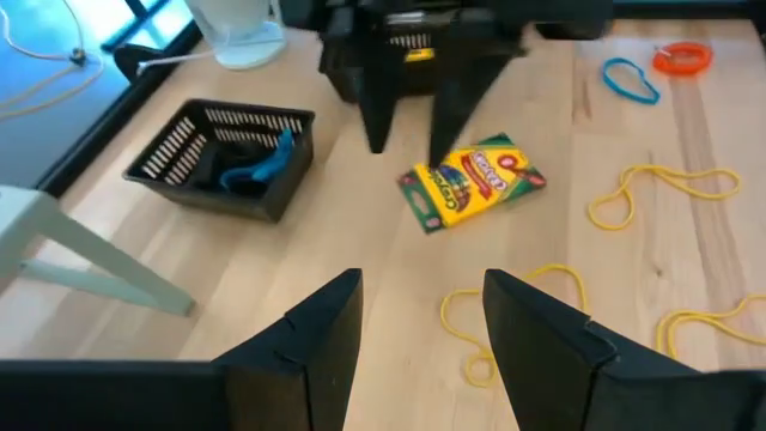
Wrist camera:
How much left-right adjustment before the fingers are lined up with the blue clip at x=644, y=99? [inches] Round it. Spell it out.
Right: ten inches.
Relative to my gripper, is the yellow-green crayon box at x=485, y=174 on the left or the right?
Right.
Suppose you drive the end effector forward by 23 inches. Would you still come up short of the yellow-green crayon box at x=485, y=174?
No.
